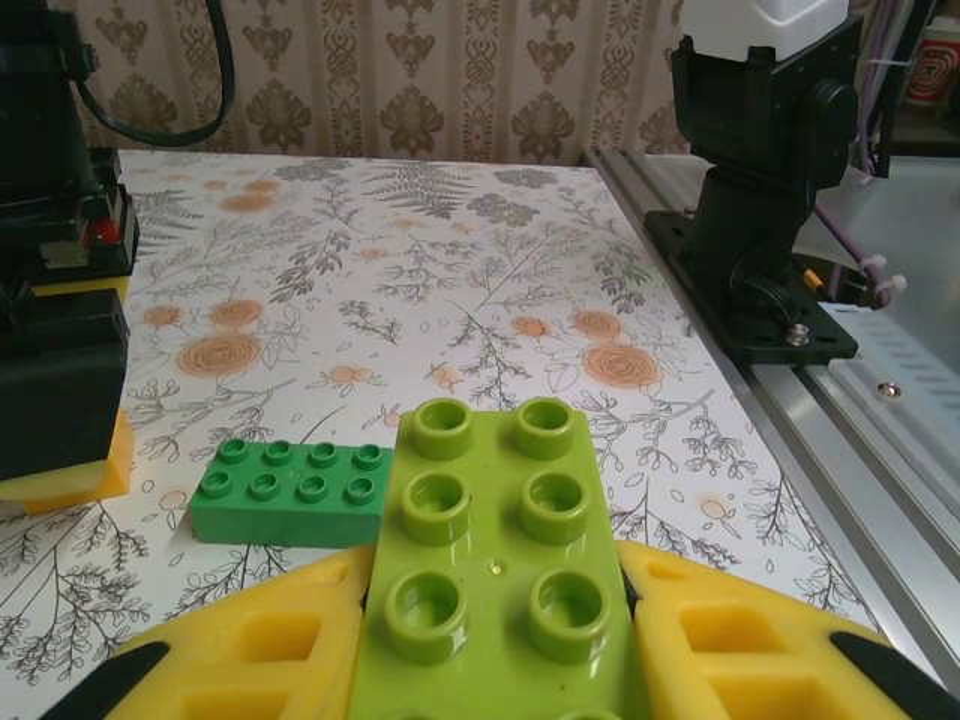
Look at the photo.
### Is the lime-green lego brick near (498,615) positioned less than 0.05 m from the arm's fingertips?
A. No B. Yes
B. Yes

